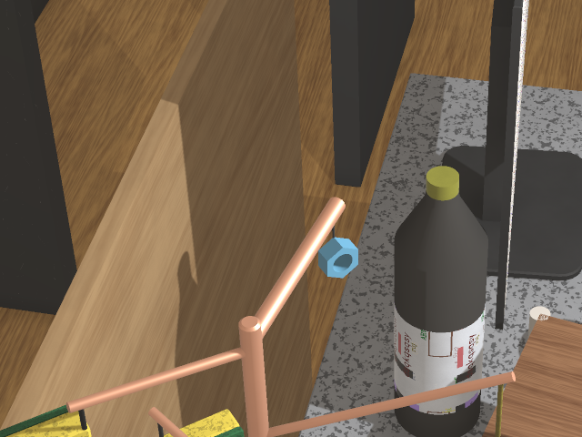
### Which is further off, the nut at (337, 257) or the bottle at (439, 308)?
the bottle

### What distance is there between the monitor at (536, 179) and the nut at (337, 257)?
around 0.81 meters

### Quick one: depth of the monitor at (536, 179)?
around 1.96 meters

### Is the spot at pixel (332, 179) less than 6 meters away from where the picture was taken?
yes

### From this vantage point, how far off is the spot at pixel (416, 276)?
around 1.54 meters

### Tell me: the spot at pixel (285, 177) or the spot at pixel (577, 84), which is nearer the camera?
the spot at pixel (285, 177)

